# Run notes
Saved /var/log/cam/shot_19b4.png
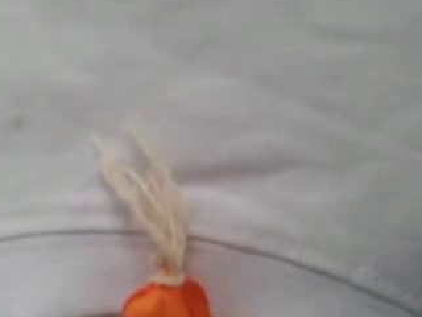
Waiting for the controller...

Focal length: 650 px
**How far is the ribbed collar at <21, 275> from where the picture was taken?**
approximately 13.7 cm

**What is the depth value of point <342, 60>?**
approximately 11.6 cm

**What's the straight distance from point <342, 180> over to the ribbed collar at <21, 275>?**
approximately 6.9 cm

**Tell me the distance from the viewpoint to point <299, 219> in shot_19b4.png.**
approximately 12.8 cm

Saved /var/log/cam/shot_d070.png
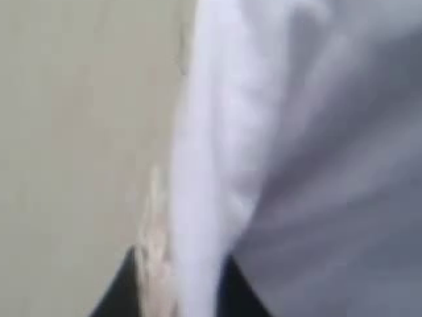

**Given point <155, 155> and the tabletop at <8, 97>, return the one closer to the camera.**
point <155, 155>

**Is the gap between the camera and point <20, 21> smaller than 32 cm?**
nope

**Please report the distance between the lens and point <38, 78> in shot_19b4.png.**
approximately 12.3 cm

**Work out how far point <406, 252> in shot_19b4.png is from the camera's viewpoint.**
approximately 12.8 cm

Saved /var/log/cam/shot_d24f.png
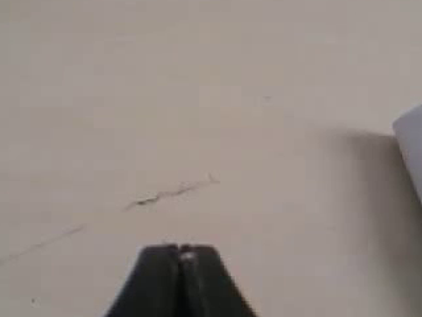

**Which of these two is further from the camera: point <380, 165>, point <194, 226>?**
point <380, 165>

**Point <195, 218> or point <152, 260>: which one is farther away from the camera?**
point <195, 218>

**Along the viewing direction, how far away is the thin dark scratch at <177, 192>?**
approximately 39.4 cm

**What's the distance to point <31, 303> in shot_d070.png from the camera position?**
approximately 44.8 cm

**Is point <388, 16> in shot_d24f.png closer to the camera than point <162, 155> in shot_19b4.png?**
nope

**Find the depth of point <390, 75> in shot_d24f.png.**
approximately 54.0 cm

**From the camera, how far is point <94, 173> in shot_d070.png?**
approximately 39.8 cm

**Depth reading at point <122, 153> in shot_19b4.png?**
approximately 12.6 cm

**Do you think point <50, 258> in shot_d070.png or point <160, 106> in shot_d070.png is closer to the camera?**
point <160, 106> in shot_d070.png

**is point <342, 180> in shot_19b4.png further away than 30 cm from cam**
nope

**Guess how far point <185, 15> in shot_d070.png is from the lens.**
approximately 34.5 cm

